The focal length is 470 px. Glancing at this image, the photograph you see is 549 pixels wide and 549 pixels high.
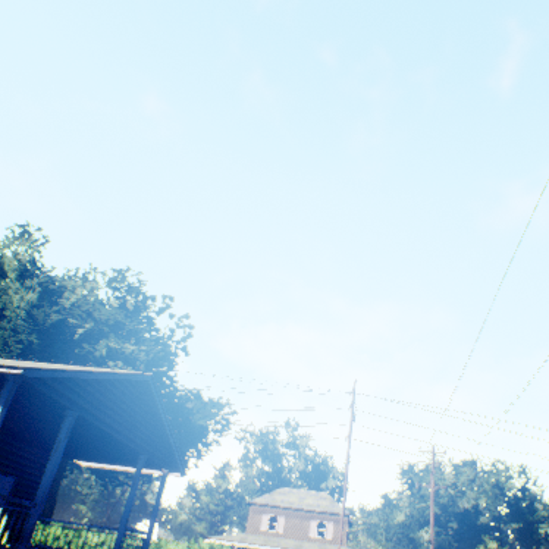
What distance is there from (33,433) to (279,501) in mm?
36308

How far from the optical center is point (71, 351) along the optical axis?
59.8 meters

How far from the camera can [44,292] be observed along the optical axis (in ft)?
224

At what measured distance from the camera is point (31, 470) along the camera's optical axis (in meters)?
18.4

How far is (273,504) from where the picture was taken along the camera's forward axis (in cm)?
4572

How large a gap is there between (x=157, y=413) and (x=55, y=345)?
4903cm

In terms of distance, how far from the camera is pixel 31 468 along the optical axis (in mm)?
18378

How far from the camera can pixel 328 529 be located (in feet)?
143

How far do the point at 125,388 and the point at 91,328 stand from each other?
4852 cm

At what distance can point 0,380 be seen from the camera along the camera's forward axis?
11.4 metres

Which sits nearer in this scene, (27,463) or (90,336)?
(27,463)

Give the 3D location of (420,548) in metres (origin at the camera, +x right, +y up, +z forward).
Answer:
(23.86, -44.99, 68.90)

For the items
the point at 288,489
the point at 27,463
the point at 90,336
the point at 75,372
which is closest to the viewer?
the point at 75,372

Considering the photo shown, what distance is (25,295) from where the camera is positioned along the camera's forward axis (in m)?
57.5

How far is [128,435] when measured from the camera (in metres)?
15.6

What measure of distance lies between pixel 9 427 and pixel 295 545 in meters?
34.8

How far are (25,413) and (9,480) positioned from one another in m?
5.72

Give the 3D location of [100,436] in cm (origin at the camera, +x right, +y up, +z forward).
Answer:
(-561, -543, 1512)

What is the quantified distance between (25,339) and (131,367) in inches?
516

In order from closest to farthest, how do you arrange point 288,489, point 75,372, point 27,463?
point 75,372 → point 27,463 → point 288,489

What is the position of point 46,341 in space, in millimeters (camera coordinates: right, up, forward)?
(-27313, -8844, 58570)

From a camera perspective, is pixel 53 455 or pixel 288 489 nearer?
pixel 53 455
